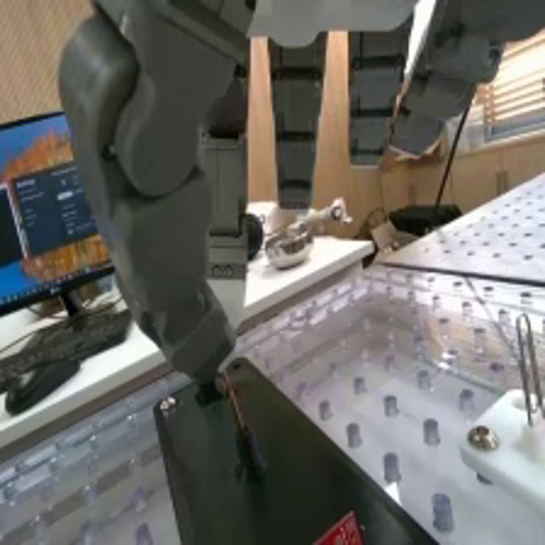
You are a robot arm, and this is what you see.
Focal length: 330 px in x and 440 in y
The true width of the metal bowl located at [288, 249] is 11 centimetres.
